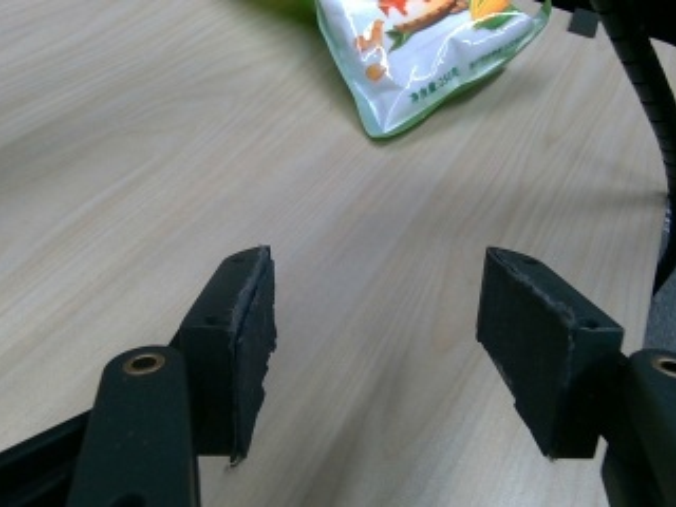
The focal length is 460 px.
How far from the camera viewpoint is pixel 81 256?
18.1 cm

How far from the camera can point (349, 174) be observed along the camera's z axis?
22.7cm

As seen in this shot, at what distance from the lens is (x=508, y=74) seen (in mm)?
303

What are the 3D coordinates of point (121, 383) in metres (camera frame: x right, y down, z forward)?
(-0.030, 0.018, 0.063)

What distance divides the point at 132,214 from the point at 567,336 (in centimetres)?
18.0

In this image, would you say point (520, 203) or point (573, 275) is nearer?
point (573, 275)

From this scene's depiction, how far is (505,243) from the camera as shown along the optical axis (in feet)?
0.680

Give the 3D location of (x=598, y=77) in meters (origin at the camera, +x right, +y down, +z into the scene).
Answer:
(0.179, -0.121, 0.313)

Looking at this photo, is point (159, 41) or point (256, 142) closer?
point (256, 142)

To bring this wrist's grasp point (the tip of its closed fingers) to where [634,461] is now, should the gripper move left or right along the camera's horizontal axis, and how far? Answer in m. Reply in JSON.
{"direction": "right", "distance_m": 0.032}

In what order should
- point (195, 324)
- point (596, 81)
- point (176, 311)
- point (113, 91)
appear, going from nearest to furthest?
point (195, 324) < point (176, 311) < point (113, 91) < point (596, 81)

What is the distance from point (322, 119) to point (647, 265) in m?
0.175

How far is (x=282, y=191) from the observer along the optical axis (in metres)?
0.214

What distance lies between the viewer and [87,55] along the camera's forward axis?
27.0 centimetres

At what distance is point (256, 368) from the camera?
3.28 inches

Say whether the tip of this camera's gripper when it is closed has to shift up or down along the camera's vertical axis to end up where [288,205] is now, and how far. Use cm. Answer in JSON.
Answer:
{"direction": "up", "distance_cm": 2.8}

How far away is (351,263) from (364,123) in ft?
0.296

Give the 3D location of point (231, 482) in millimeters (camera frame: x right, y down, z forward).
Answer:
(-32, 68, 135)

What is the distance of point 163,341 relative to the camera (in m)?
0.162

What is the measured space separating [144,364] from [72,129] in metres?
0.207

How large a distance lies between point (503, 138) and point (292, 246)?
14.3 cm

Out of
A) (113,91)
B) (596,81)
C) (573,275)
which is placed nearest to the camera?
(573,275)

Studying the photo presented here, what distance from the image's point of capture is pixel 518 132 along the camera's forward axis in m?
0.263

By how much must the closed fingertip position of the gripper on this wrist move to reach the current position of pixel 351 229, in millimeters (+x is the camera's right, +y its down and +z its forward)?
(-4, -17, 91)

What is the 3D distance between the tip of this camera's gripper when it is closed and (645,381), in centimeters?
6.0

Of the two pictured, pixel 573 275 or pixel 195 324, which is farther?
pixel 573 275

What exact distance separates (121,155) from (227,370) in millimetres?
185
